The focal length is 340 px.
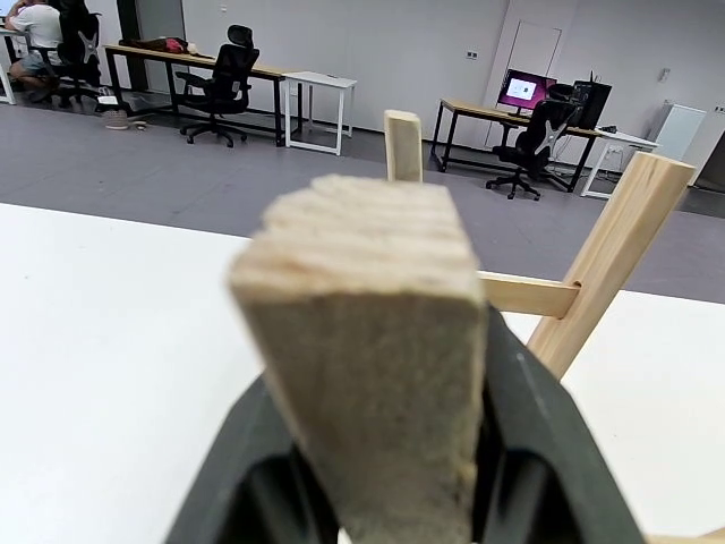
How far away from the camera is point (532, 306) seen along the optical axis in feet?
0.682

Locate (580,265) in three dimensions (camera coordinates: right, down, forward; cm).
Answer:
(12.6, -1.5, 22.1)

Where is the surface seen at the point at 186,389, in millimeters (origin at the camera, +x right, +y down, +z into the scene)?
(-164, 84, 286)

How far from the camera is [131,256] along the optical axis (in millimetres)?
418

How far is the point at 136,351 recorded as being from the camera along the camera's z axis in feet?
1.009

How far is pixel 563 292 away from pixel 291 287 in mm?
202

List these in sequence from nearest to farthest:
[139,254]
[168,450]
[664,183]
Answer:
[664,183] < [168,450] < [139,254]

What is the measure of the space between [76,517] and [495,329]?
0.278 metres

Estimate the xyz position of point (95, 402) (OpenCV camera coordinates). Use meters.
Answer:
(-0.222, 0.088, 0.263)

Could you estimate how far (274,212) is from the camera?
60mm

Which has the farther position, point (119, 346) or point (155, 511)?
point (119, 346)

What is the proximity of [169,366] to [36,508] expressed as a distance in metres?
0.120

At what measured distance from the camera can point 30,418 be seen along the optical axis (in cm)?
24.4

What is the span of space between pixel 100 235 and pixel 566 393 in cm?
55.8

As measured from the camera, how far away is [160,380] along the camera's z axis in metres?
0.289

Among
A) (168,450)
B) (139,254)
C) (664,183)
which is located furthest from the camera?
(139,254)

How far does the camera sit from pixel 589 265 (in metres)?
0.213

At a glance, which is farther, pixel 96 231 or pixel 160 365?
pixel 96 231

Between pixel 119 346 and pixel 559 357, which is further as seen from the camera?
pixel 119 346

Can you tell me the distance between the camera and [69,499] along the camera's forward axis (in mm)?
210

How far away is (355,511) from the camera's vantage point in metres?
0.066

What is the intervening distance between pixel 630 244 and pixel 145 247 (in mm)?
507

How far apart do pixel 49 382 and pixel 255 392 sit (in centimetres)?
32.1
